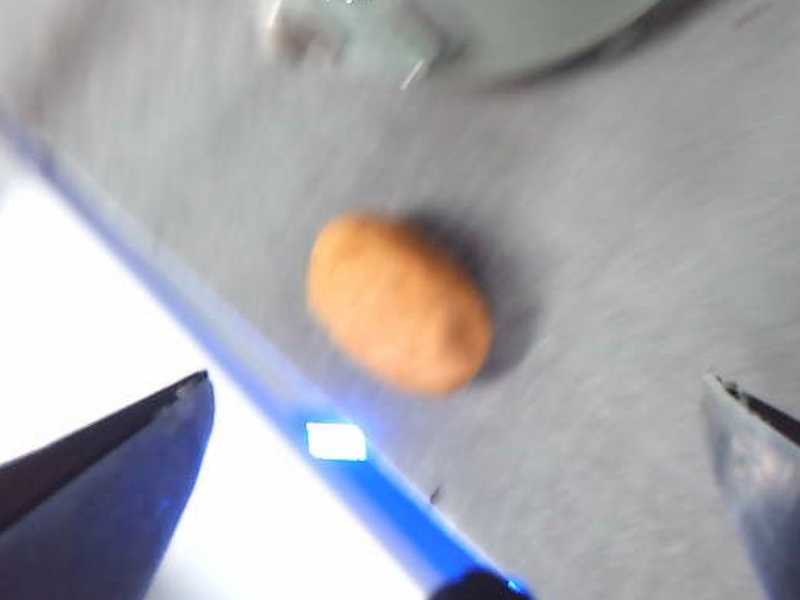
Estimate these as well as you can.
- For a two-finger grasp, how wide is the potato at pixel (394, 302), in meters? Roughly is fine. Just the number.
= 0.06
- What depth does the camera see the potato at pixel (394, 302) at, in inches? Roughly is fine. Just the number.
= 11
